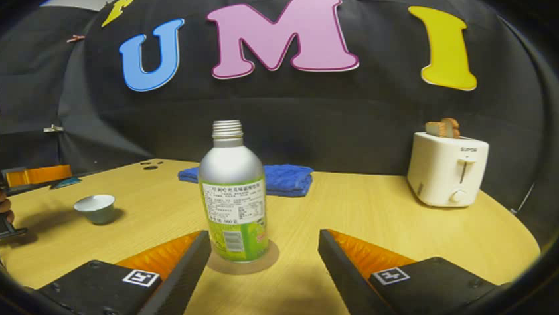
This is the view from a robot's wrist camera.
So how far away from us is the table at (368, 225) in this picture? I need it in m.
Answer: 0.261
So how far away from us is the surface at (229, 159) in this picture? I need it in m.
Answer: 0.175
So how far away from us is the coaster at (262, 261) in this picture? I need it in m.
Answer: 0.196
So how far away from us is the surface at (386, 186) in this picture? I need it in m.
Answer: 0.411
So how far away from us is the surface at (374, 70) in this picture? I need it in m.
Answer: 0.397
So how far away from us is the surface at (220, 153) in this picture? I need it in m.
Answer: 0.177
